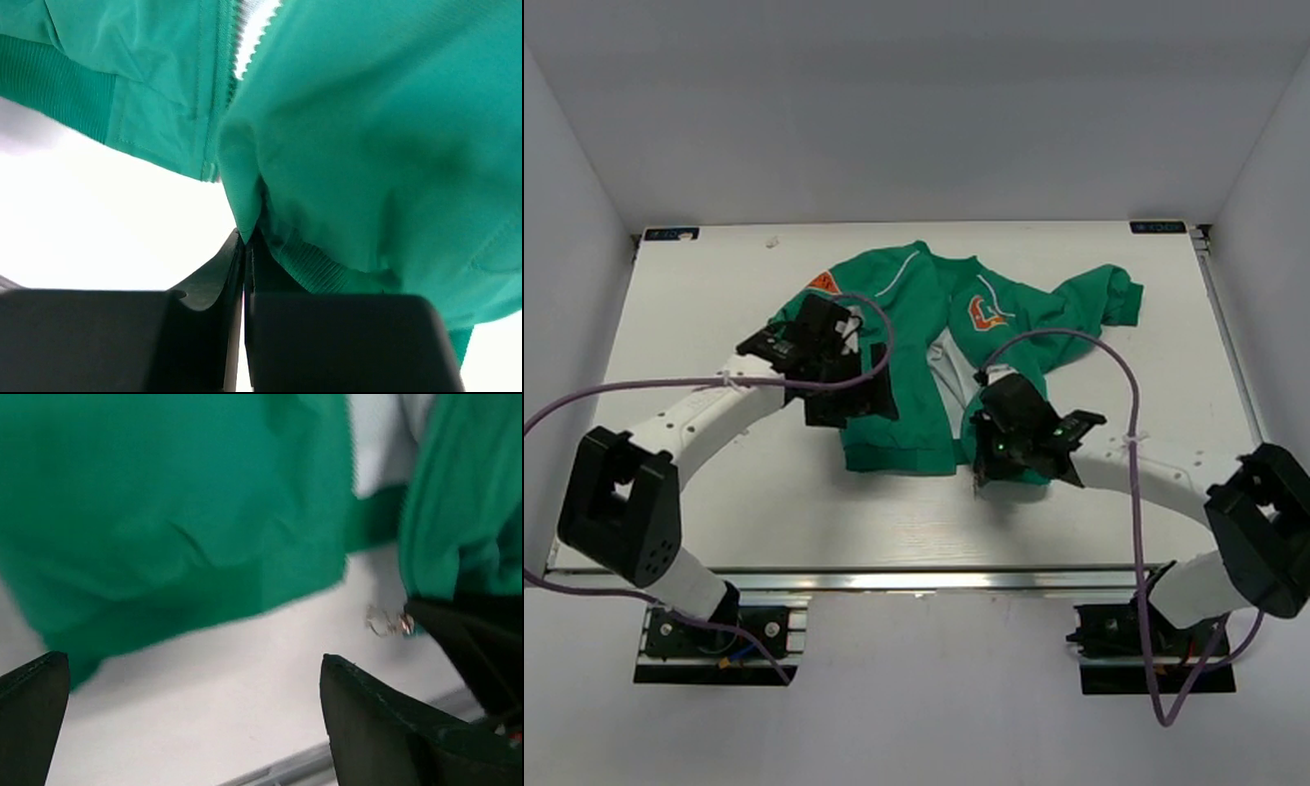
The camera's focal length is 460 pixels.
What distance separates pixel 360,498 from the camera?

The depth is 10.4 inches.

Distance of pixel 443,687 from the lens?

About 16.1 inches from the camera.

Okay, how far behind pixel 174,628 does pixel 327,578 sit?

Roughly 2.1 inches.

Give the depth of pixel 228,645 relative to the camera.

Estimated at 10.7 inches.

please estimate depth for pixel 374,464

Roughly 10.1 inches.

